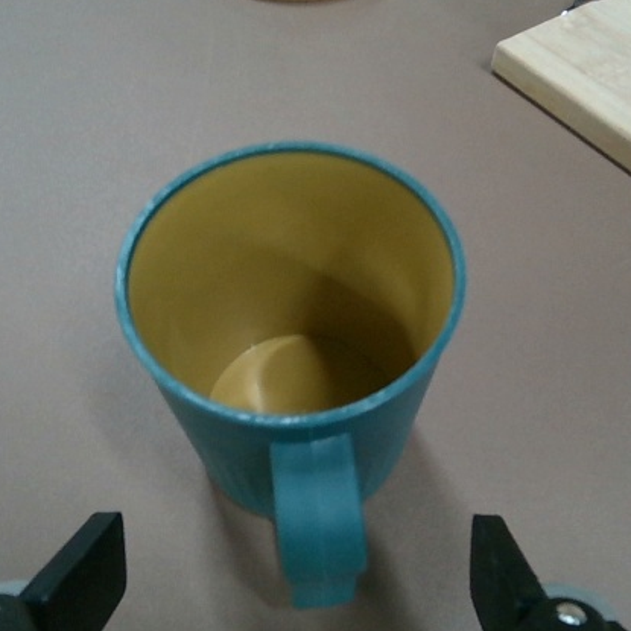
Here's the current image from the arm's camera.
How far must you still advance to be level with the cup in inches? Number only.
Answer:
2.0
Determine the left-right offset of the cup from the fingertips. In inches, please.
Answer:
0.2 to the left
